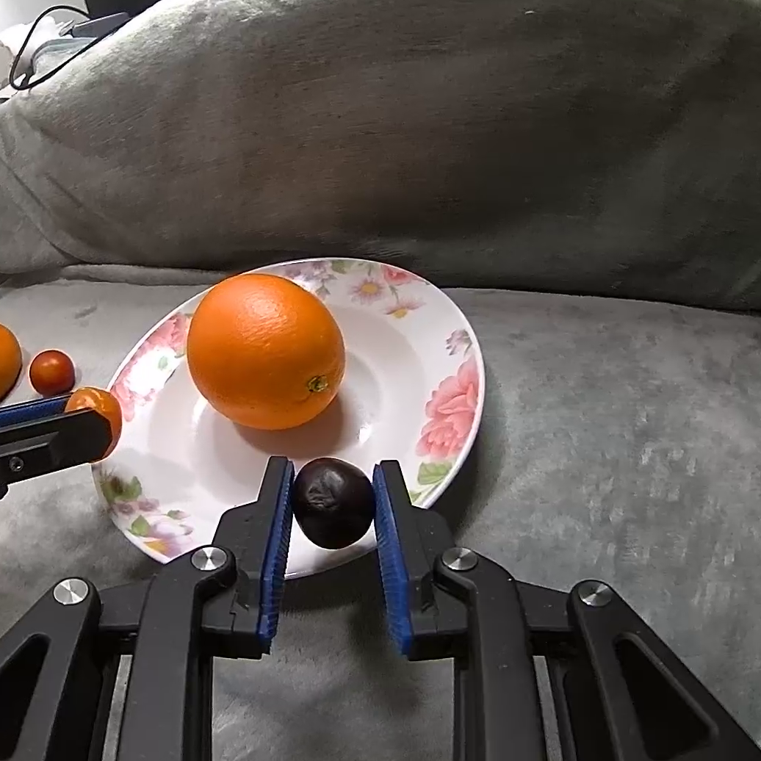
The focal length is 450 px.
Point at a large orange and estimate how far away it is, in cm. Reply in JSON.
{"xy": [264, 359], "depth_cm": 16.5}
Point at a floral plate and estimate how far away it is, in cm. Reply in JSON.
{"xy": [436, 422], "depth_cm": 16.9}
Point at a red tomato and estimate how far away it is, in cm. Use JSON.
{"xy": [51, 369], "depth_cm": 25.6}
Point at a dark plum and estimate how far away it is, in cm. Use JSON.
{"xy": [330, 499], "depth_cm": 11.0}
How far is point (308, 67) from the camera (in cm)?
18.9
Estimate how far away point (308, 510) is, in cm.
11.1
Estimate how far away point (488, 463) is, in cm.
17.3
